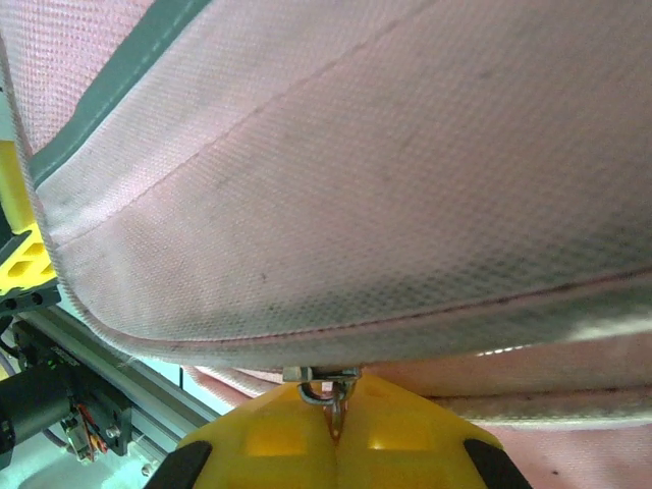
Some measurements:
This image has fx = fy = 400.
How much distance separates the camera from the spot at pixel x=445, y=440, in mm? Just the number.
62
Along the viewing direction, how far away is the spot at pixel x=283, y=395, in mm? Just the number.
79
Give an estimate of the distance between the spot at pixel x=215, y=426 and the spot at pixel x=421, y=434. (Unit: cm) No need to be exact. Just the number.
3
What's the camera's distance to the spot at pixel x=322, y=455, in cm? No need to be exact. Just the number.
6
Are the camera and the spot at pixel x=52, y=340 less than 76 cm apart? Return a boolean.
True
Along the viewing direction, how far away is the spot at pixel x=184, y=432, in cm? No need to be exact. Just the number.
34
